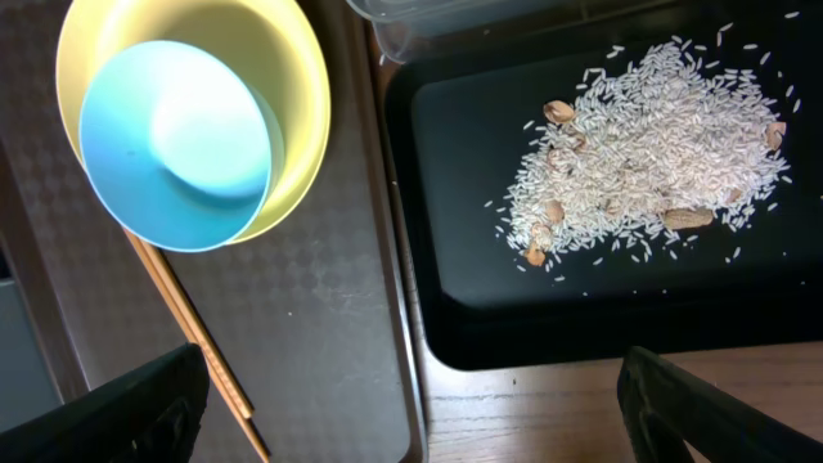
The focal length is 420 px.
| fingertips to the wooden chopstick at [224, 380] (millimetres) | 287 |
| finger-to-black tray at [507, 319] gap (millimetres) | 210 |
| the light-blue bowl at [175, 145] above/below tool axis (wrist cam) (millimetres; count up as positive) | 5 |
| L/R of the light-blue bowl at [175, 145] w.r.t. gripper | left |
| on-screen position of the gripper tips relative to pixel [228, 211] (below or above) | below |
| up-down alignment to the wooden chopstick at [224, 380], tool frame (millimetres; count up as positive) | -174 |
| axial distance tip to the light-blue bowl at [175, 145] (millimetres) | 211 |
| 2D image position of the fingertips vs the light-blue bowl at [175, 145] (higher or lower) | lower |
